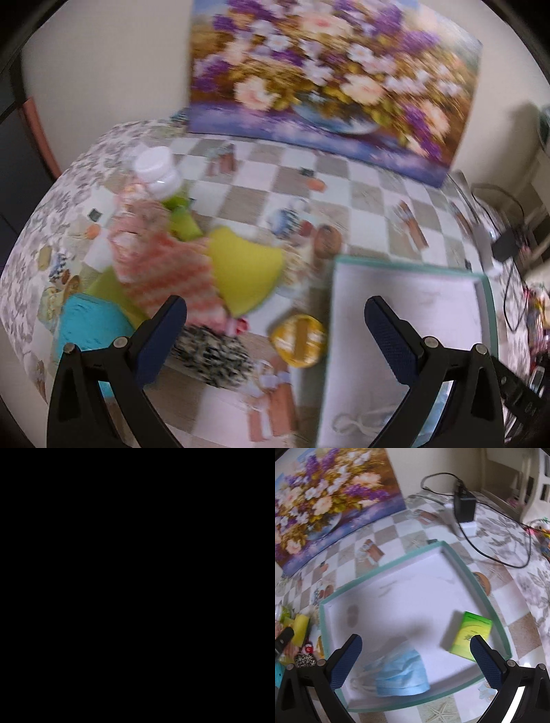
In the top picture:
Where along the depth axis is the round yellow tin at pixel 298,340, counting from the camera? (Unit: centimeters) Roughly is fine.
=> The camera is 18 cm from the round yellow tin at pixel 298,340.
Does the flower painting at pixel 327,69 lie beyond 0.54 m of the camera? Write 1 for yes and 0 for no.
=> 0
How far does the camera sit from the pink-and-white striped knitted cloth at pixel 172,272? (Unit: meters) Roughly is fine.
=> Estimated at 0.18 m.
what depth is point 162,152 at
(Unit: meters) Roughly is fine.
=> I'd say 0.20 m.
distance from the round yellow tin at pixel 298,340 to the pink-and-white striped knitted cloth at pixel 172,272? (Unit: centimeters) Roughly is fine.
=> 13 cm
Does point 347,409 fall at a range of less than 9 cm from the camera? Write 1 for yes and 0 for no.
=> 0
